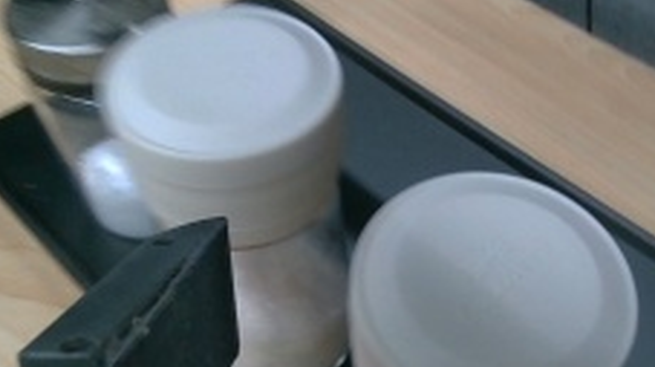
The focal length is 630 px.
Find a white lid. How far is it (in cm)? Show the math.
Position in the image: (220, 82)
Opposite edges: (106, 117), (340, 126)
Size in pixels = √((340 - 106)² + (126 - 117)²) = 234 px
Real size ≈ 5.0 cm
Depth = focal length · real size / size in pixels = 630 · 5.0 / 234 = 13.5 cm
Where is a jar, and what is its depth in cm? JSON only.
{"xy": [491, 278], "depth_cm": 11.3}
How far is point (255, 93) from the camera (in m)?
0.138
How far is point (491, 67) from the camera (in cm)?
38.2
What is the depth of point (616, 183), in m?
0.330
